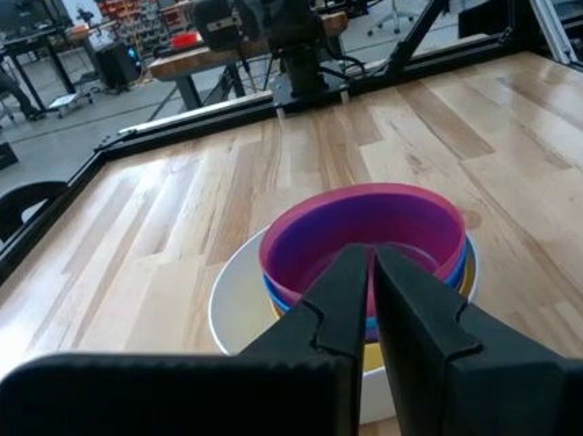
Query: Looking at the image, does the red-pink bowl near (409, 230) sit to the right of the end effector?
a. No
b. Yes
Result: b. Yes
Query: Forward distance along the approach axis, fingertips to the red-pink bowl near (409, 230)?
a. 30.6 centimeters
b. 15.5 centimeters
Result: b. 15.5 centimeters
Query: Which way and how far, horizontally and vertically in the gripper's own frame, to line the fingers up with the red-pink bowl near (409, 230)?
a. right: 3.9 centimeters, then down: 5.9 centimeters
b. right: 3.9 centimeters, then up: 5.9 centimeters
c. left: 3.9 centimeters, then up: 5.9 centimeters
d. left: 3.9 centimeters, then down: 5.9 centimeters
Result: a. right: 3.9 centimeters, then down: 5.9 centimeters
